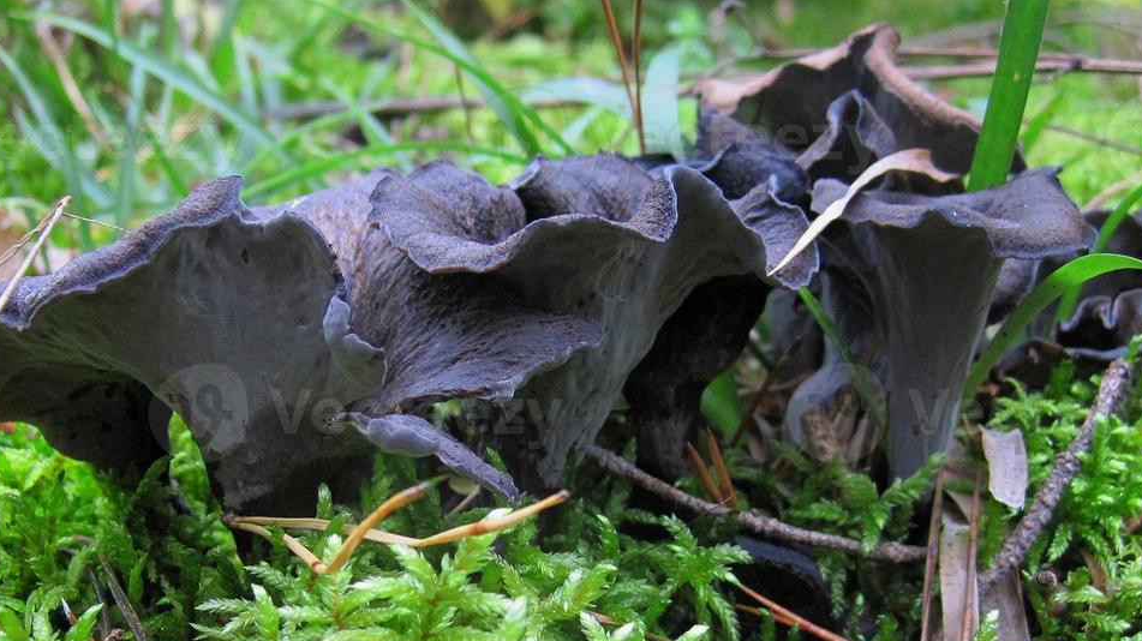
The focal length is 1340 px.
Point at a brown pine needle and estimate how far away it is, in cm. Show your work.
Position in the image: (392, 538)
Edge pixels: (228, 526), (567, 497)
Apparent size = √((567 - 228)² + (526 - 497)²) = 340 px
Physical size ≈ 4.1 cm
Distance from the camera = focal length × physical size / apparent size = 1340 × 4.1 / 340 = 16.2 cm
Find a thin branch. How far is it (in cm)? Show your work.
Position in the image: (751, 516)
Edge pixels: (585, 456), (920, 559)
Apparent size = √((920 - 585)² + (559 - 456)²) = 350 px
Physical size ≈ 5.1 cm
Distance from the camera = focal length × physical size / apparent size = 1340 × 5.1 / 350 = 19.5 cm
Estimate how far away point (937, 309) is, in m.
0.187
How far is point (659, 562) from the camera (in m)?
0.188
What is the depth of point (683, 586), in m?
0.190
